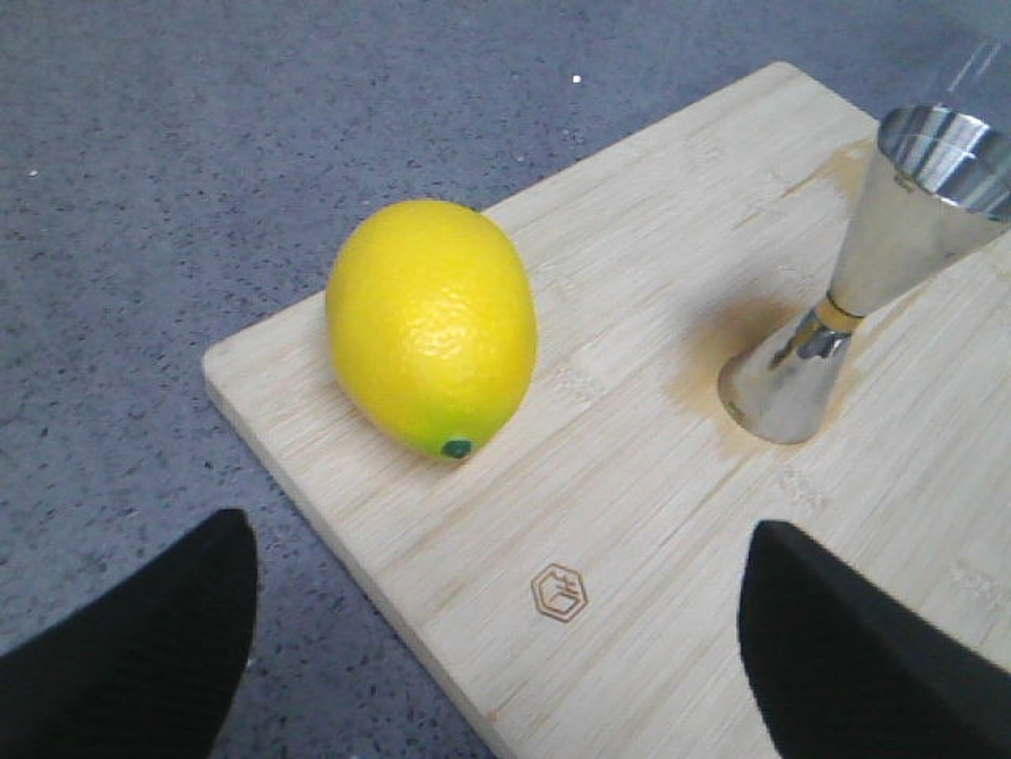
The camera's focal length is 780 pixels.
The range from the camera to the board is 240 millimetres.
Measured across, the lemon comes to 61 millimetres.
From the look of it, the jigger is 199 millimetres from the camera.
